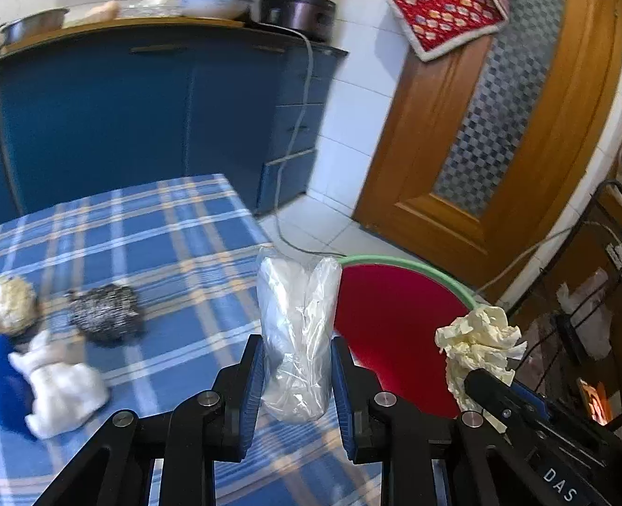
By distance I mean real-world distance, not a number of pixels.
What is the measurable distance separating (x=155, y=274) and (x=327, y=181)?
1289 mm

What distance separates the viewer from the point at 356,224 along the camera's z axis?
1.436 m

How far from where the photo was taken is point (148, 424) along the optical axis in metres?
0.063

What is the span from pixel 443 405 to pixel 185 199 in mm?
428

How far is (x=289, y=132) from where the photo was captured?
3.628 feet

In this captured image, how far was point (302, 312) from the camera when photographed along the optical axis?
0.360ft

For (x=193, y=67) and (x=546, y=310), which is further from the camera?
(x=193, y=67)

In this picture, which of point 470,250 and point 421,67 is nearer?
point 421,67

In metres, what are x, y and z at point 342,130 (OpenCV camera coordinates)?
(0.150, -0.577, 1.270)

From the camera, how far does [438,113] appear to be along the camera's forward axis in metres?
0.965

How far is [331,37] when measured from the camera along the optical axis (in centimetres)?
97.4

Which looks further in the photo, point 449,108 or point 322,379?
point 449,108

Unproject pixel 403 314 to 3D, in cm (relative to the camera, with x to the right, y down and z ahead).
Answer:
(14.2, 9.3, 41.9)

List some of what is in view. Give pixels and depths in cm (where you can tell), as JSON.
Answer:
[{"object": "wooden door", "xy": [493, 159], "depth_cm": 95.7}, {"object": "white rag", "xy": [57, 381]}, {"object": "clear crumpled plastic bag", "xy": [299, 332]}, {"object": "blue cloth", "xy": [3, 383]}, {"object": "blue plaid tablecloth", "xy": [157, 239], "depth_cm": 27.7}, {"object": "steel scourer", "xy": [105, 313], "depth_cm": 16.3}]

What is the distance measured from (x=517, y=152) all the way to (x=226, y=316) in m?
1.199

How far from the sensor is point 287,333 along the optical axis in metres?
0.105

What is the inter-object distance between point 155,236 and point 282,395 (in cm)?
24.9

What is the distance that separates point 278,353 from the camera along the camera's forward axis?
0.105 meters
